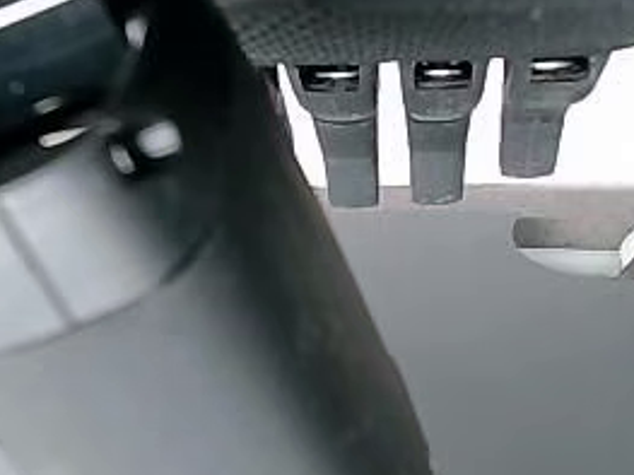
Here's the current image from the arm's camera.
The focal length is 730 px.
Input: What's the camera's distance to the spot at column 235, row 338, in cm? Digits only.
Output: 6.1
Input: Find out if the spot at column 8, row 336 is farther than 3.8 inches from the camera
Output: No.
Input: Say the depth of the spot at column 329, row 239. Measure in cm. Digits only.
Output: 7.5
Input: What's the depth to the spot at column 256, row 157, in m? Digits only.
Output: 0.064
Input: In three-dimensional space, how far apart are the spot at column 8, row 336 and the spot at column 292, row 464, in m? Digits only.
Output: 0.028
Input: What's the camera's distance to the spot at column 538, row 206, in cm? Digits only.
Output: 69.5
